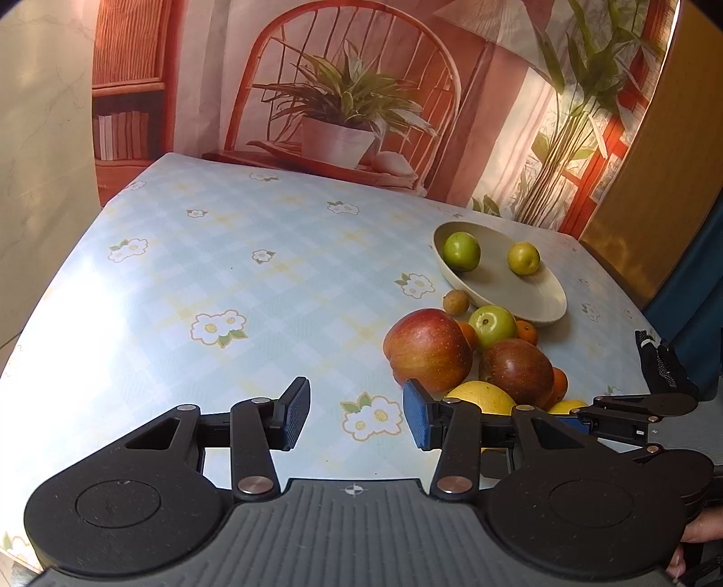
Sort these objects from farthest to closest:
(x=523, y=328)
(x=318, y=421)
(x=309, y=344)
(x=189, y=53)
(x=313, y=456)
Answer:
(x=189, y=53)
(x=523, y=328)
(x=309, y=344)
(x=318, y=421)
(x=313, y=456)

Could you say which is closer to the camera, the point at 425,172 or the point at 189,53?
the point at 189,53

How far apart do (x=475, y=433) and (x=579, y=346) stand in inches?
15.38

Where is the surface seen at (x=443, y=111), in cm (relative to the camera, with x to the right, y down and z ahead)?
(17.1, -37.3, 55.8)

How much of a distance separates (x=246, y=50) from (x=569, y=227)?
871 mm

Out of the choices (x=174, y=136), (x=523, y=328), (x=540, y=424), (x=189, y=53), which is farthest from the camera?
(x=174, y=136)

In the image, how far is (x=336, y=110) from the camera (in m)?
0.545

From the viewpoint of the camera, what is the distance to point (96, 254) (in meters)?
0.280

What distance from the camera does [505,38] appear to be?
0.439 metres

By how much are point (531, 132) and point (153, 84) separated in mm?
771

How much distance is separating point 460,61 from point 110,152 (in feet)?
2.331

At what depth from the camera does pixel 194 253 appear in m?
0.320

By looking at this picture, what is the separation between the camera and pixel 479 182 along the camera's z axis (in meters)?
0.690

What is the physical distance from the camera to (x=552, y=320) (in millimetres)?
346

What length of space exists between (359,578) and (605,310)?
0.608m

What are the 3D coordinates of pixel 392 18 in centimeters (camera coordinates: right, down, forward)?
(6.6, -49.1, 41.9)

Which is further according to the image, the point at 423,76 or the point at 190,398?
the point at 423,76

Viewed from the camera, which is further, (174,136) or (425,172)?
(425,172)

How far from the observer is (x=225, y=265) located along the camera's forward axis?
318 mm

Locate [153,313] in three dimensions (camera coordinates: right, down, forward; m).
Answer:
(-0.172, 0.006, 0.254)

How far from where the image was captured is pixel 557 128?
0.583 meters

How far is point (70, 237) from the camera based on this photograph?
677mm

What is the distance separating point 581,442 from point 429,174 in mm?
678
